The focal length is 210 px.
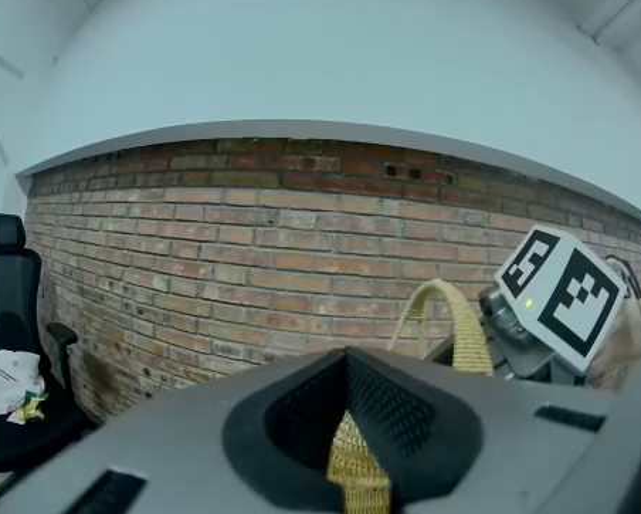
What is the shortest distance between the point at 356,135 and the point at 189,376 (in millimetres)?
916

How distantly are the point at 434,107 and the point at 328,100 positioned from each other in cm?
27.8

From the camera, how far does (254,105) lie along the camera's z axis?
0.471 m

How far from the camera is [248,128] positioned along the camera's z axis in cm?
51.8

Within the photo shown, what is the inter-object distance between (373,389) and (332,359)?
2.5 centimetres

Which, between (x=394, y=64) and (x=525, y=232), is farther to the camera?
(x=525, y=232)

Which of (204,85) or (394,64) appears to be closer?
(394,64)

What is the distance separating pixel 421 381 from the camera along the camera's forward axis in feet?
0.223

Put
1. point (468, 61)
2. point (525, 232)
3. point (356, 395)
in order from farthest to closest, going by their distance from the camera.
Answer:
point (525, 232), point (468, 61), point (356, 395)

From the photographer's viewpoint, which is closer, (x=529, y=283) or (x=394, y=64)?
(x=529, y=283)

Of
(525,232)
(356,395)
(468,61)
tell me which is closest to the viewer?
(356,395)

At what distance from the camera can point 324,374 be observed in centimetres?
9.0

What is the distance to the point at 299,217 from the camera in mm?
606

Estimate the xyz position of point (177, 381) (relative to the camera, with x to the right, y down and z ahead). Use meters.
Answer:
(-0.504, 0.436, 0.638)

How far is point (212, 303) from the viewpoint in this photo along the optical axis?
0.626 meters

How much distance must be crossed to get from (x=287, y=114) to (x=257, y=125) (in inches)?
3.62

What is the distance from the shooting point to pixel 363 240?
59.2cm

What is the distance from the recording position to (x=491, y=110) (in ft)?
1.373

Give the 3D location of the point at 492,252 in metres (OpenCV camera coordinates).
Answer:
(0.546, -0.009, 0.559)

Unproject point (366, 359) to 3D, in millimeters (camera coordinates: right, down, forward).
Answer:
(21, 49, 96)

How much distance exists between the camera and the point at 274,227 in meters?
0.612

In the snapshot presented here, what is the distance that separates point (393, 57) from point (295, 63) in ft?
0.907

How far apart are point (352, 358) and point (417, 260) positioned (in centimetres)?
54.8
